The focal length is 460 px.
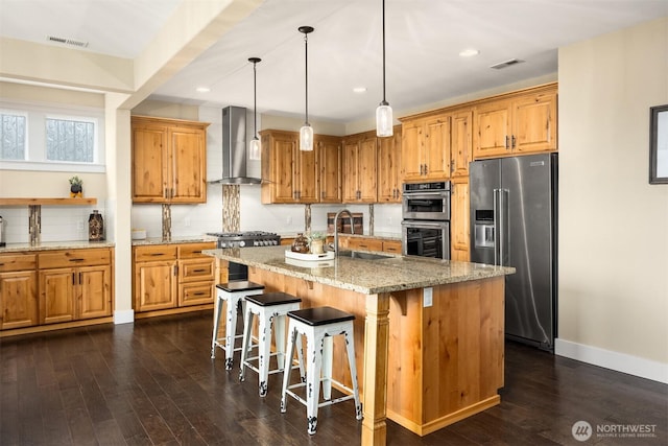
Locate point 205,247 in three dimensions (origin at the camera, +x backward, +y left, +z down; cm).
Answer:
(-578, 163, 30)

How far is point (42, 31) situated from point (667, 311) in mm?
5338

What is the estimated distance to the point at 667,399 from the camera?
311 cm

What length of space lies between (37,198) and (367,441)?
4778mm

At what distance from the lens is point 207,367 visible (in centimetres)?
378

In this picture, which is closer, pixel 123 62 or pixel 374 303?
pixel 374 303

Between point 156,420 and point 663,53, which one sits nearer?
point 156,420

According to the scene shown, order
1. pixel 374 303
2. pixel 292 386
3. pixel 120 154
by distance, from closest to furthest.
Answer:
pixel 374 303
pixel 292 386
pixel 120 154

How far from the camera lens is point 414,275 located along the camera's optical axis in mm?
2723

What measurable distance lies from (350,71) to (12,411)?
3.98 m

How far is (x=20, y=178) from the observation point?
5250 mm

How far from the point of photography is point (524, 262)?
4.30m

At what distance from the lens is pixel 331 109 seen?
6566 millimetres

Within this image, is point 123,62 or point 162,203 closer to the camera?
point 123,62

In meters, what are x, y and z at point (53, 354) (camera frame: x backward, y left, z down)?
(-4.12, 2.53, 1.19)

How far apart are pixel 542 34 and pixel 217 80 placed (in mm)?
3267

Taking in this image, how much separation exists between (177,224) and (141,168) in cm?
94

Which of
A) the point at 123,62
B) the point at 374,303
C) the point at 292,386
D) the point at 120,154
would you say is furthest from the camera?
the point at 120,154

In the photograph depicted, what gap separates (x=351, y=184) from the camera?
727 centimetres

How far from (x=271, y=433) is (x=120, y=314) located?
3.32 m

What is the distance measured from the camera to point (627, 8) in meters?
3.26

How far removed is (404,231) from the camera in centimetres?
568

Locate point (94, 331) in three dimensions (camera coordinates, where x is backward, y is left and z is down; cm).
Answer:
(-489, 257, 116)
